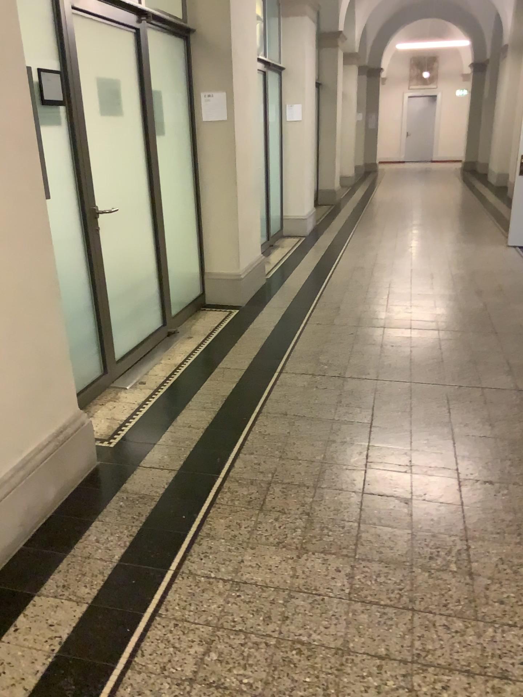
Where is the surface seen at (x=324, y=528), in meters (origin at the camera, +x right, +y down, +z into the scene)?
(0.25, 0.73, 2.26)

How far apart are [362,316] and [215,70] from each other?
7.48ft

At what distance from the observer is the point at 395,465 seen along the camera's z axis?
8.71 feet

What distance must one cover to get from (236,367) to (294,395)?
1.87 feet

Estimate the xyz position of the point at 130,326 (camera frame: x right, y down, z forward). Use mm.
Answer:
(-879, -96, 3912)

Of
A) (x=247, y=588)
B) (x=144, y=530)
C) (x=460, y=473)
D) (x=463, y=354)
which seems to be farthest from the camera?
(x=463, y=354)

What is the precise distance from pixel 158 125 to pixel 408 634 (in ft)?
11.5

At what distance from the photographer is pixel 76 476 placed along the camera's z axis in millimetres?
2570

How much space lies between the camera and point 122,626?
1817mm

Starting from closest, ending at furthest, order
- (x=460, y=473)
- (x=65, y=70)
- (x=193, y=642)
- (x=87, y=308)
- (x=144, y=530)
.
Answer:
(x=193, y=642) → (x=144, y=530) → (x=460, y=473) → (x=65, y=70) → (x=87, y=308)

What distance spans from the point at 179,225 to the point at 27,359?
2.63 meters

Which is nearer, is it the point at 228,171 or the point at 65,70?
the point at 65,70

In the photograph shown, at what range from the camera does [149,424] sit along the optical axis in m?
3.08

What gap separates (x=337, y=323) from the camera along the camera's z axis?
455 cm

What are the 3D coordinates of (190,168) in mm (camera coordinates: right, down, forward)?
(-588, -1451, 4863)

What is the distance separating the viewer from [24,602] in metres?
1.93

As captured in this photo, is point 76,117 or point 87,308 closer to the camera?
point 76,117

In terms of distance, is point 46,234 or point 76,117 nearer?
point 46,234

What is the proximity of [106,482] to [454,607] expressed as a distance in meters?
1.52

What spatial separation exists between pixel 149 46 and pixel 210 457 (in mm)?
2800

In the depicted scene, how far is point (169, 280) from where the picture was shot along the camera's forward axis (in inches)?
176

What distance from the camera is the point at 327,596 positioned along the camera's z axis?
6.31ft

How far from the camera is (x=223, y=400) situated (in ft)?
11.0
